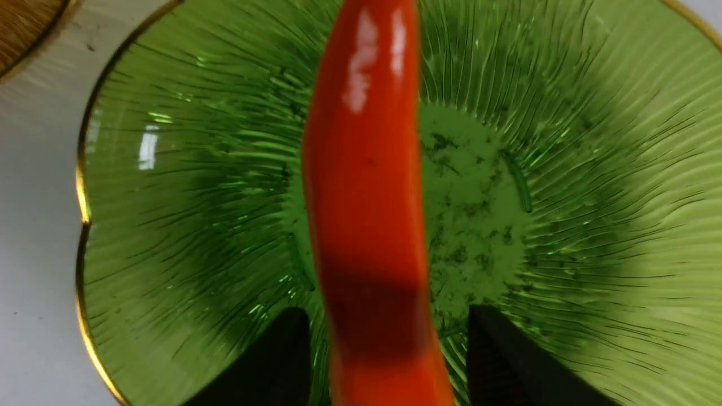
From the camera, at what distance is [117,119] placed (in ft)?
0.633

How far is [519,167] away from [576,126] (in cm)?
2.8

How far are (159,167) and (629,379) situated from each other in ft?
0.671

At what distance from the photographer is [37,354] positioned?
0.240m

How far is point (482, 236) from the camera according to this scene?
223 mm

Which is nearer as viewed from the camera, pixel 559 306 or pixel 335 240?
pixel 335 240

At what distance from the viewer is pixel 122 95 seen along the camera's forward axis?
191 mm

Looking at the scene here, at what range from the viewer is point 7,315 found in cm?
24.0

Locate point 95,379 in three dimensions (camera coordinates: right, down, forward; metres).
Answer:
(-0.128, 0.078, 0.239)

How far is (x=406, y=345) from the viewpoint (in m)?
0.133

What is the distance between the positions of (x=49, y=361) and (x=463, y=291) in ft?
0.640

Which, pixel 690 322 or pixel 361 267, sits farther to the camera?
pixel 690 322

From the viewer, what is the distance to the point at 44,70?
23.3 centimetres

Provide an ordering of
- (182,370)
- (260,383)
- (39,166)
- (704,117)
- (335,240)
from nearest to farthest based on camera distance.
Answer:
(260,383), (335,240), (704,117), (182,370), (39,166)

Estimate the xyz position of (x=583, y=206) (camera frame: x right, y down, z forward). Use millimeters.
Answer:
(90, -3, 217)

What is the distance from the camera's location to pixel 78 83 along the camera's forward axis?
0.762ft

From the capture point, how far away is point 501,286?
223 mm

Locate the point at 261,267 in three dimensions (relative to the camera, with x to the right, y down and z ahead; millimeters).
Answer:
(-49, 24, 226)

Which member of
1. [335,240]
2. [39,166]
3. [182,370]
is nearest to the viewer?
[335,240]

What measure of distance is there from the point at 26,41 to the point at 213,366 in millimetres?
161

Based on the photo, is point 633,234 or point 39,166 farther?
point 39,166

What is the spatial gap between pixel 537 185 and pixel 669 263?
0.192ft

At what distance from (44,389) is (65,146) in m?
0.115
